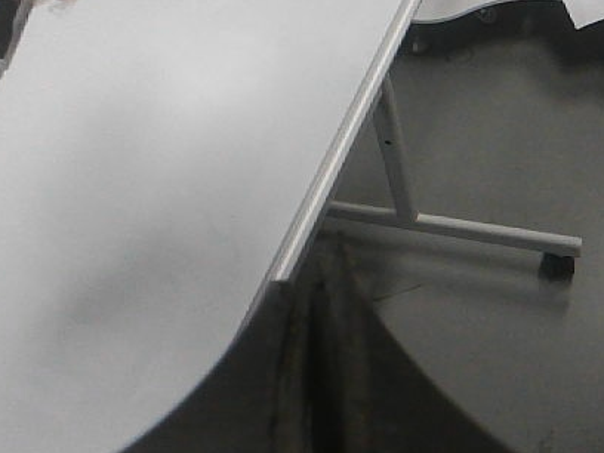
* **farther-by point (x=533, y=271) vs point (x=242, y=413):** 119.2 centimetres
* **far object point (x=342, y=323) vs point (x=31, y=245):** point (x=31, y=245)
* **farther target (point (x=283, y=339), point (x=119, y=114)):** point (x=119, y=114)
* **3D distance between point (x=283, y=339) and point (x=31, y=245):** 35.1 centimetres
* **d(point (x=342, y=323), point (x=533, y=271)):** 123.6 centimetres
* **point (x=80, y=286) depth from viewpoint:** 43.2 centimetres
